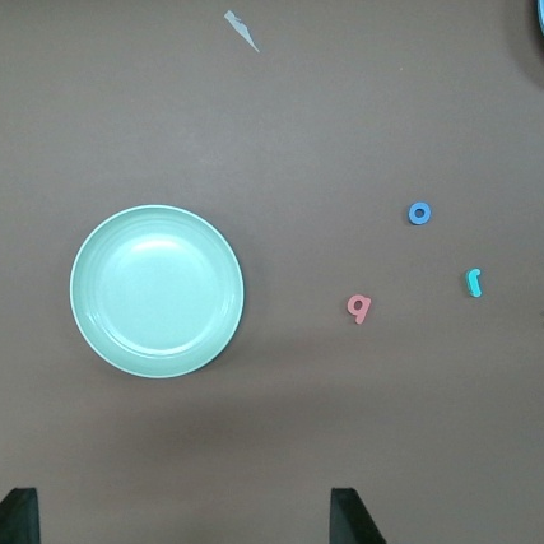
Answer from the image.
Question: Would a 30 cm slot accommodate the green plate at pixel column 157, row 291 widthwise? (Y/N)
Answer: Y

